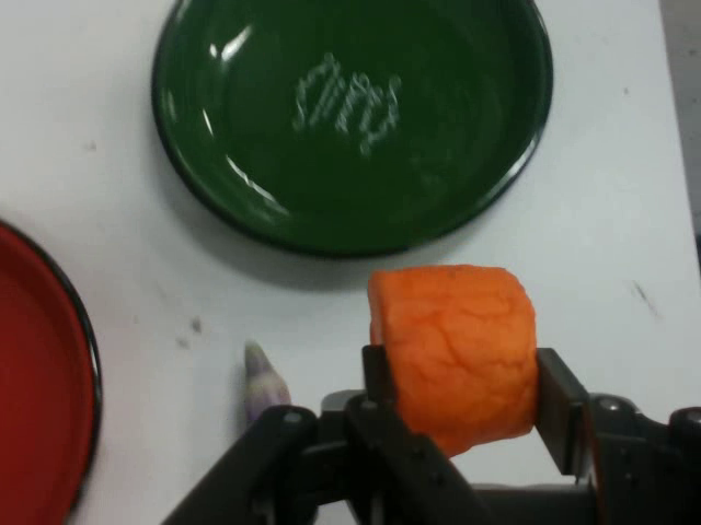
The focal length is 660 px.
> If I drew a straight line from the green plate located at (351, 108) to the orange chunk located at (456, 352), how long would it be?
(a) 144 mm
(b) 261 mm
(b)
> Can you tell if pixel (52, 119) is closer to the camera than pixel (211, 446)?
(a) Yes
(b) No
(b)
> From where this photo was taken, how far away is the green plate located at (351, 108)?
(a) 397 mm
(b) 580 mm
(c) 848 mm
(a)
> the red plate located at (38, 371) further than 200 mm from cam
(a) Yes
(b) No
(a)
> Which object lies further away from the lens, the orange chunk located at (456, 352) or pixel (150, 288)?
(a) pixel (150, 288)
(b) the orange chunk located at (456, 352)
(a)
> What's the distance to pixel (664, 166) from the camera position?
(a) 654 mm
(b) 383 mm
(b)
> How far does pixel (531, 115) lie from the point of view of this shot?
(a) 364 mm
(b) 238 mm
(a)
